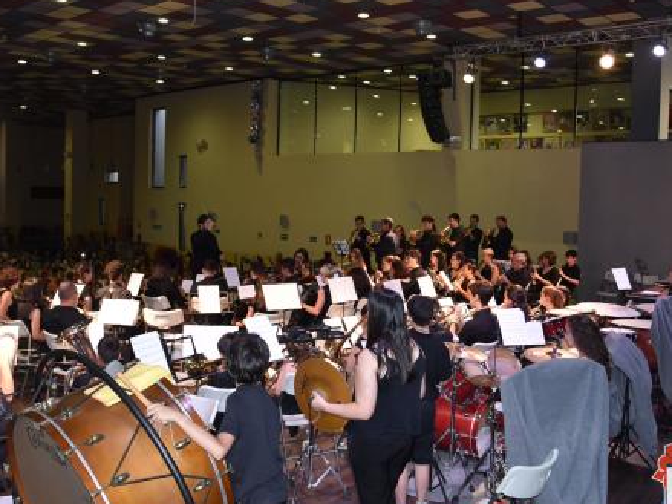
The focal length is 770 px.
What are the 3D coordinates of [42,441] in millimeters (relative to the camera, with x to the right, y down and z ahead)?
(-1237, 799, 3207)

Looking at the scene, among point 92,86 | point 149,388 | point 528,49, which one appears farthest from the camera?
point 92,86

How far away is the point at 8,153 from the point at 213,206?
48.9ft

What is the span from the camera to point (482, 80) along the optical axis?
19002 mm

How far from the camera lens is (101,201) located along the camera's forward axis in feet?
94.8

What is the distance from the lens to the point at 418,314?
15.7 feet

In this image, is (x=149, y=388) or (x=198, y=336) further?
(x=198, y=336)

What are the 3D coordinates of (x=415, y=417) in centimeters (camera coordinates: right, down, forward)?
(42, 87, 406)

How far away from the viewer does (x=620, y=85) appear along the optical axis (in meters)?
18.2

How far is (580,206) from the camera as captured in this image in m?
13.8

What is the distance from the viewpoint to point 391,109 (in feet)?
64.3

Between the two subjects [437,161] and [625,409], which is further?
[437,161]

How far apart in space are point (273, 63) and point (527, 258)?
8287 mm

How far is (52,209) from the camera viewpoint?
33134 millimetres

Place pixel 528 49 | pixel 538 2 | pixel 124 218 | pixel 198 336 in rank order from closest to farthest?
pixel 198 336
pixel 538 2
pixel 528 49
pixel 124 218

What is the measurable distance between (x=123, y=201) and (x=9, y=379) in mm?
22877

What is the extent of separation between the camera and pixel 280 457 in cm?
354

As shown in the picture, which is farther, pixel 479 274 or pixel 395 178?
pixel 395 178

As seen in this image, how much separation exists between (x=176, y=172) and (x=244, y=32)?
28.8ft

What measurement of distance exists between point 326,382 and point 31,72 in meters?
17.1

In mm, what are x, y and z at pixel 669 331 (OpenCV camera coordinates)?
(2980, 710, 6969)

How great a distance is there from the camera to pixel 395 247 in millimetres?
13806

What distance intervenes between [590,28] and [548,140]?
17.7 ft
